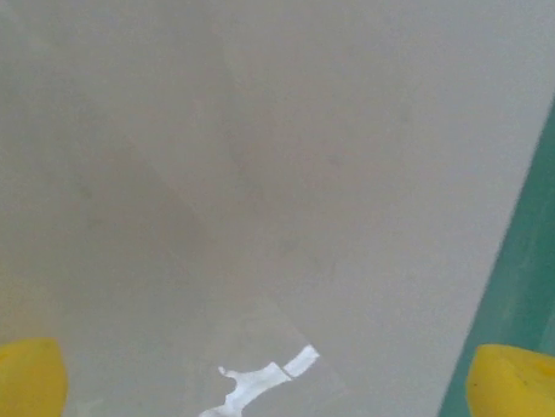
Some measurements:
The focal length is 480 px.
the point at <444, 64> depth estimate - 13.8cm
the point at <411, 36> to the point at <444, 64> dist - 1.4cm
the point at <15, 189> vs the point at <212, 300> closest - the point at <15, 189>
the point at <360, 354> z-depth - 14.5cm
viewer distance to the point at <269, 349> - 13.0cm
